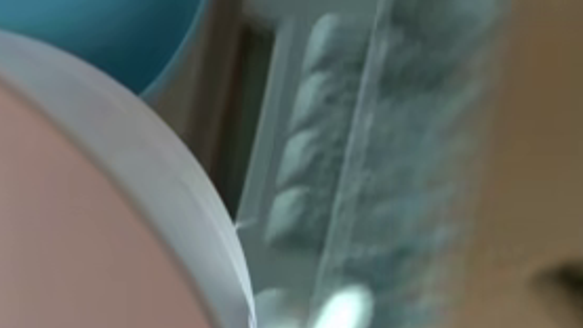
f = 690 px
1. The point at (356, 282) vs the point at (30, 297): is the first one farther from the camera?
Yes
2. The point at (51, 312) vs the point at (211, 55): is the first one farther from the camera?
No
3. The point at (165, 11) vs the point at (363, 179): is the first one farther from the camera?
No
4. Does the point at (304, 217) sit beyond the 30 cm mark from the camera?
Yes
